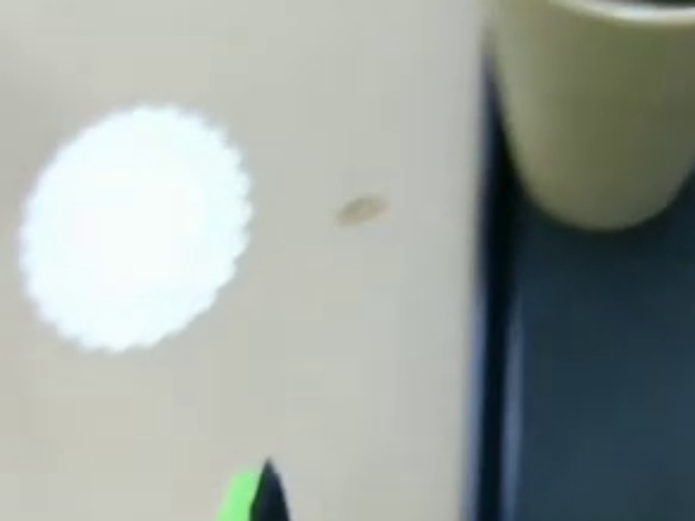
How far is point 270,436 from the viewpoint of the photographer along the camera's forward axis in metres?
0.306

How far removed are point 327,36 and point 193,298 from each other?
11.8cm

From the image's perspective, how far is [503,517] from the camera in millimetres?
279

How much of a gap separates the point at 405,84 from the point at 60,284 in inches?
6.29

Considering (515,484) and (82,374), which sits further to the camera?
(82,374)

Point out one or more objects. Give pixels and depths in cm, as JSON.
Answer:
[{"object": "empty coaster", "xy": [136, 227], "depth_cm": 34.0}]

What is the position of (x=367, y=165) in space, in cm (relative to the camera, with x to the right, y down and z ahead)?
(0.7, -3.6, 32.8)

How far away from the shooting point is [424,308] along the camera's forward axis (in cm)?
30.8

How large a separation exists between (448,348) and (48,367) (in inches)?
6.18

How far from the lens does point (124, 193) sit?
34.6 cm

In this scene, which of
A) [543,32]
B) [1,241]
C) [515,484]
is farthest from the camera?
[1,241]

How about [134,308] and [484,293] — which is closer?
[484,293]

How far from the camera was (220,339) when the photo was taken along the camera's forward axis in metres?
0.320

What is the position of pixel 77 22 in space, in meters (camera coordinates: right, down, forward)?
(-0.127, -0.106, 0.378)

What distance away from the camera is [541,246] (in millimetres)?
302

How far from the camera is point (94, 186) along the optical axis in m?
0.350

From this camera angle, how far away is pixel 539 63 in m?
0.192

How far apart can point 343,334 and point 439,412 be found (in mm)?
44
